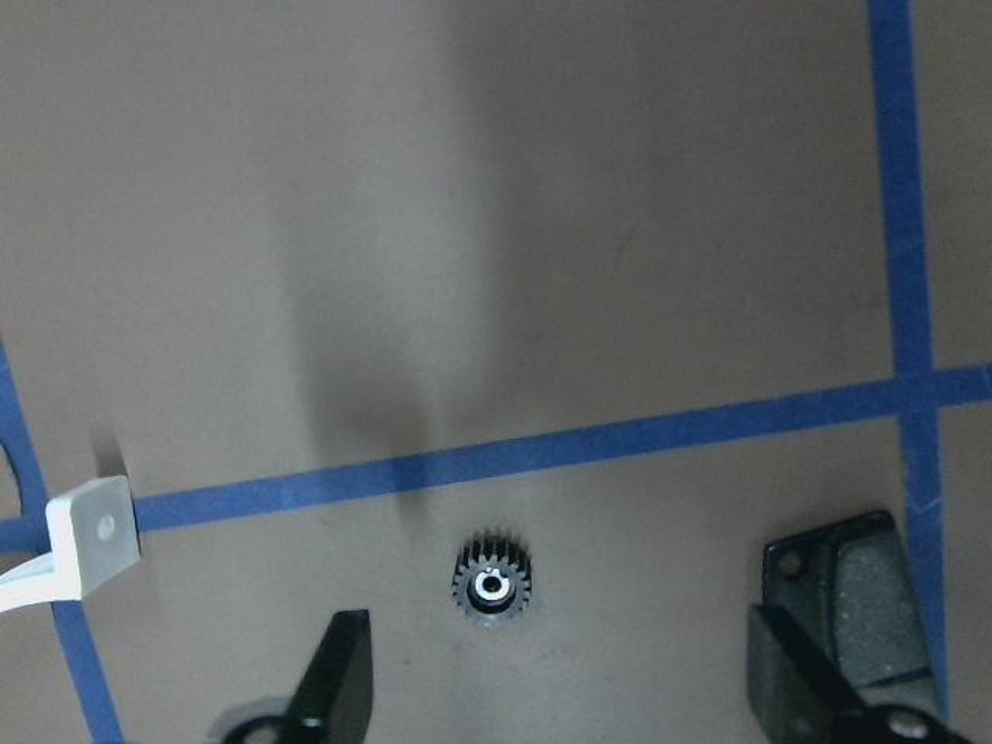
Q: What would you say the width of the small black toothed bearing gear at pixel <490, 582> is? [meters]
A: 0.021 meters
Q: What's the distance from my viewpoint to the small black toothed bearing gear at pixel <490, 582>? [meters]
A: About 0.196 meters.
